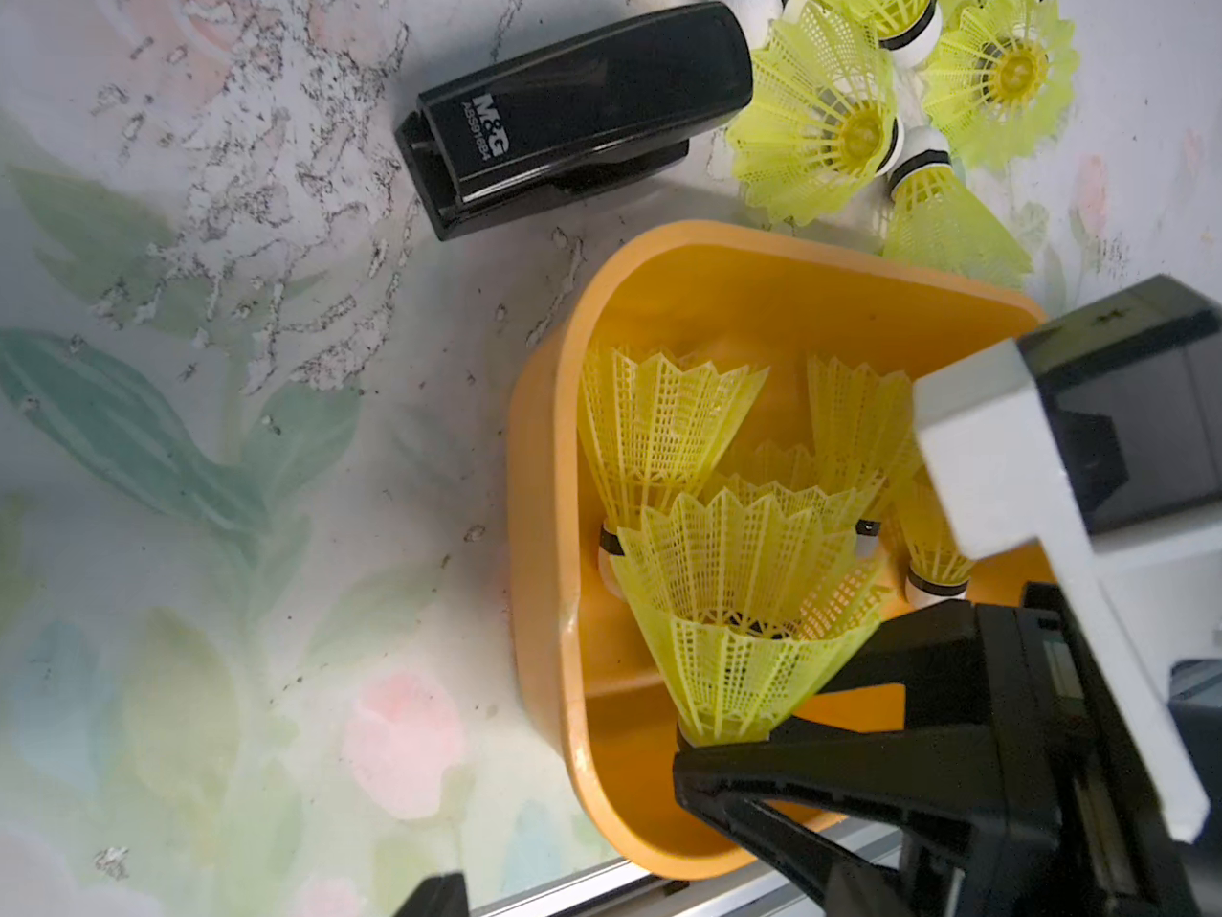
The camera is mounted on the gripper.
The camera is 0.201 m above the table.
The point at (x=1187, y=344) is 0.162 m above the table.
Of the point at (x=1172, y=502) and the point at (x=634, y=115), the point at (x=1172, y=502) is higher.
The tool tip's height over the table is 0.124 m.
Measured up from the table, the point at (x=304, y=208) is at 0.000 m.
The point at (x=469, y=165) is 0.032 m above the table.
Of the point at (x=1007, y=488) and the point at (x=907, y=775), the point at (x=907, y=775) is lower.
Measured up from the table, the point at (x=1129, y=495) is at 0.154 m.
